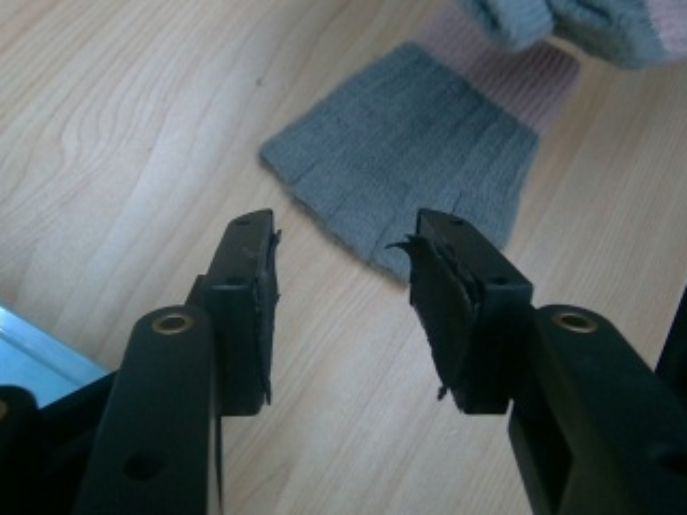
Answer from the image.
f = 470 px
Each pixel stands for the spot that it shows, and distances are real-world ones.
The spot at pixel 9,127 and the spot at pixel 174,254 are 9.1 cm apart.
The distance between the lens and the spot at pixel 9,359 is 16.5 cm.
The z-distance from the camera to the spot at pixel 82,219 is 18.6 cm.
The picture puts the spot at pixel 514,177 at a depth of 24.2 cm.
